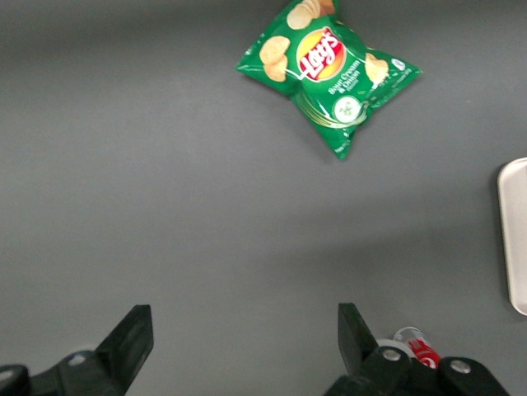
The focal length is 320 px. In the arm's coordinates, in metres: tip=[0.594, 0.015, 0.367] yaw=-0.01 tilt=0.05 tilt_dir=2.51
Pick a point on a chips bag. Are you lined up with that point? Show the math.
Chips bag: at (329, 62)
Spot straight below the gripper: (266, 204)
Error right in the picture ≈ 0.088 m
Error up in the picture ≈ 0.198 m
Picture right, in the arm's axes = (cos(yaw), sin(yaw)) = (cos(-0.01), sin(-0.01)) = (1.000, -0.010)
Picture up, in the arm's axes = (-sin(yaw), cos(yaw)) = (0.010, 1.000)
Move = error right × picture right + error up × picture up = 0.088 × (1.000, -0.010) + 0.198 × (0.010, 1.000) = (0.090, 0.197) m
Target = tip + move = (0.594, 0.015) + (0.090, 0.197) = (0.684, 0.212) m
Distance to move = √(0.090² + 0.197²) = 0.217 m
Lined up (within 0.02 m)? 0.217 ≥ 0.02, so no
